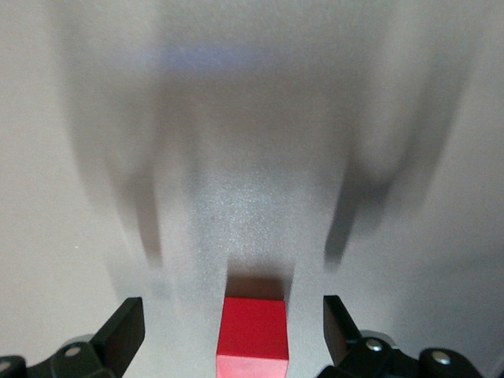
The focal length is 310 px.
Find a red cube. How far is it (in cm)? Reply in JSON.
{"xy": [253, 348], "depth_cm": 14.3}
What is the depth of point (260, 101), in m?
0.119
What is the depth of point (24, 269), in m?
0.168
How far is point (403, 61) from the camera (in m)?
0.110
